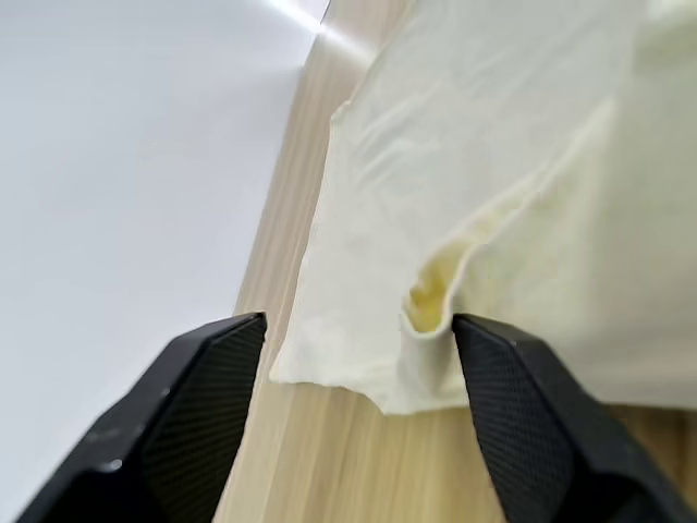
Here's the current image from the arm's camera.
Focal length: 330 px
[request] Estimate depth: the spot at pixel (56, 289). Say it as you would aloud.
[reply] eighteen inches
[request] Estimate depth: the spot at pixel (462, 302). Say it as you would aloud.
[reply] four inches
[request] Estimate depth: the spot at pixel (63, 268). Say it as you would aloud.
[reply] nineteen inches
